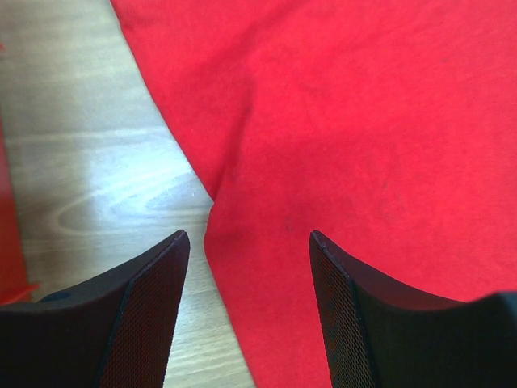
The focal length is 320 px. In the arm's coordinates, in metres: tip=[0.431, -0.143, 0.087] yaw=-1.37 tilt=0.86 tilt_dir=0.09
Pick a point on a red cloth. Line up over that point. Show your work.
Red cloth: pixel (356, 120)
Where the gripper would land: (239, 224)
Offset right in the image ≈ 0.079 m
Offset up in the image ≈ 0.070 m
Image right, in the arm's axes = (cos(yaw), sin(yaw)) = (cos(-1.37), sin(-1.37)) = (0.199, -0.980)
Image up, in the arm's axes = (-sin(yaw), cos(yaw)) = (0.980, 0.199)
Move = offset right × image right + offset up × image up = 0.079 × (0.199, -0.980) + 0.070 × (0.980, 0.199) = (0.084, -0.063) m
Goal = tip + move = (0.431, -0.143) + (0.084, -0.063) = (0.515, -0.206) m
Length of the move = √(0.084² + (-0.063)²) = 0.105 m
Lined up to begin with (within 0.02 m)? 0.105 ≥ 0.02, so no
